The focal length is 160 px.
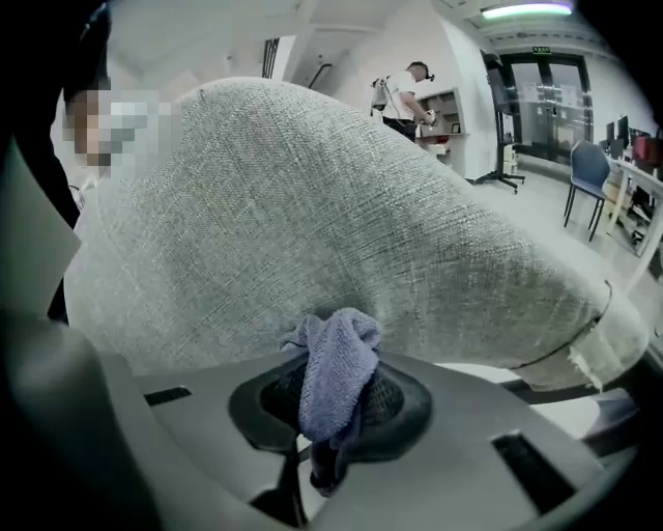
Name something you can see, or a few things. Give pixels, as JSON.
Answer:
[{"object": "bluish-grey cloth", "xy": [335, 366]}]

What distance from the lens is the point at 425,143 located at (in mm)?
1719

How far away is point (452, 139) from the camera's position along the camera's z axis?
4.484 ft
